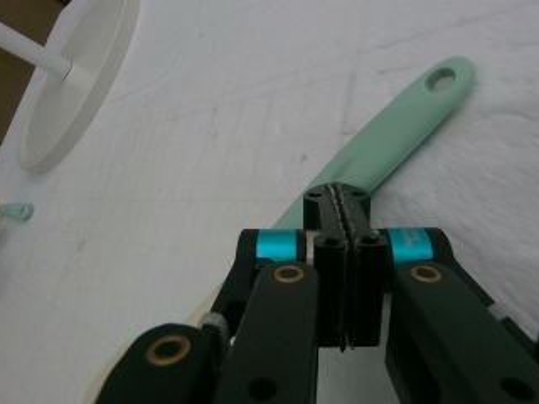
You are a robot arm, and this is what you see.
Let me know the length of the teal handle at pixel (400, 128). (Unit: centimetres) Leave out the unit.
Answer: 4.8
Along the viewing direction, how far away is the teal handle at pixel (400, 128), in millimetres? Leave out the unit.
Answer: 103
